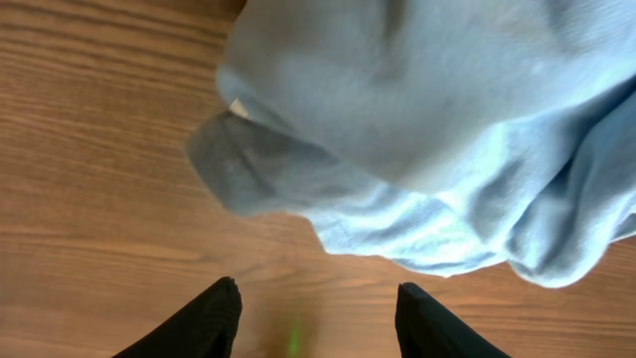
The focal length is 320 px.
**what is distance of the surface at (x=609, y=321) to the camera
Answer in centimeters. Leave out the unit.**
26.7

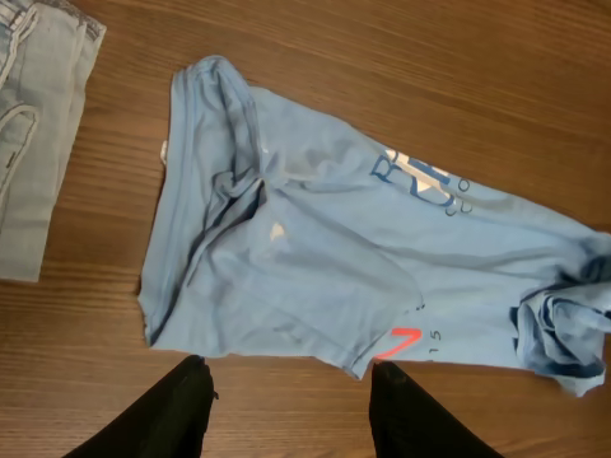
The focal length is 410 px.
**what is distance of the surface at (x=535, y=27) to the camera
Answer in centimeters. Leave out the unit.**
47.7

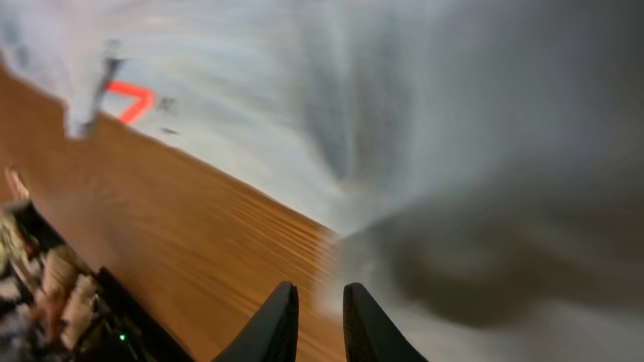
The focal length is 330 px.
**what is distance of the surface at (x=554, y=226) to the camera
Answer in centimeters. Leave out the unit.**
9.5

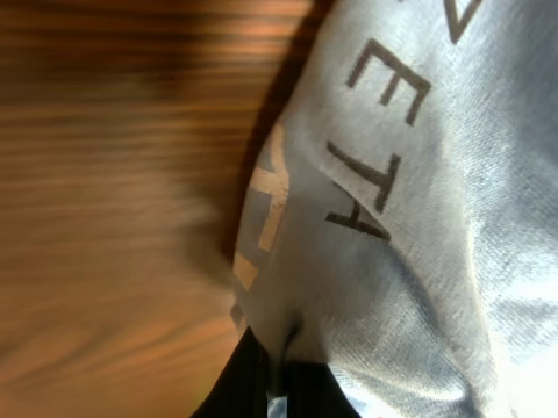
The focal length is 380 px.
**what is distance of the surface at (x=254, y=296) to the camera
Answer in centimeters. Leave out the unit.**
8.4

